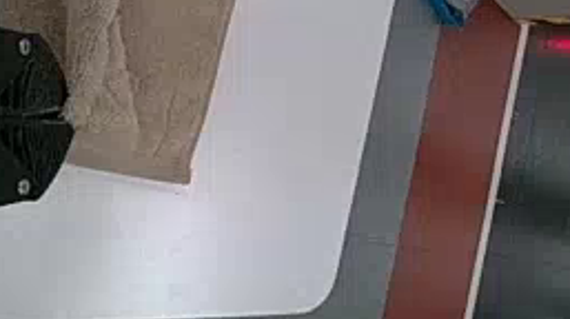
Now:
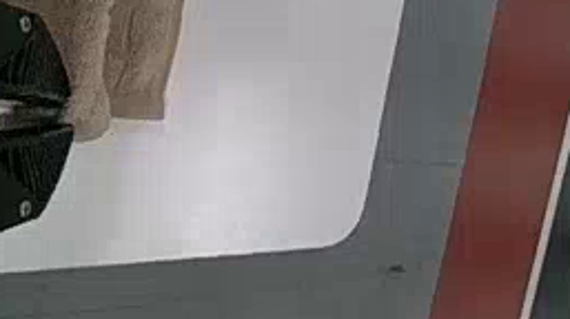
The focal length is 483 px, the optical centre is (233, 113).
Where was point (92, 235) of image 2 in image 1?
[121, 289]
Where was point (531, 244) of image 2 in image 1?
out of view
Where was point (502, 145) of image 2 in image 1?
[430, 228]
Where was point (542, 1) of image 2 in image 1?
[463, 99]
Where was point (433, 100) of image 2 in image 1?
[371, 183]
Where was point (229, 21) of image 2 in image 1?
[243, 111]
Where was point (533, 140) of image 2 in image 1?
[457, 225]
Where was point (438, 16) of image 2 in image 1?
[376, 106]
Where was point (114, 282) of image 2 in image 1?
out of view
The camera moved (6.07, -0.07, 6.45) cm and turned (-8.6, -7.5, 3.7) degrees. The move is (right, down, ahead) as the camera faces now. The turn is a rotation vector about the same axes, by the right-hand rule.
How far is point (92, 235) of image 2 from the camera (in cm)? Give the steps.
In image 1: (121, 289)
Lens distortion: small
Corrected for the turn = (121, 289) rotated by (8.6, 7.5, -3.7) degrees = (198, 212)
Disparity in x = 198 - 92 = 106 px
Pixels from centre = 198 - 233 = -35 px
Depth = (focal length * move right - pixels from centre * move ahead) / disparity = (483 * 6.07 - (-35) * 6.45) / 106 = (2931.81 - (-225.75)) / 106 = 3157.56 / 106 = 29.8 cm
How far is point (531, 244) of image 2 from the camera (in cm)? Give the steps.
In image 1: out of view, so can't triangulate
Depth ~ 242.0 cm
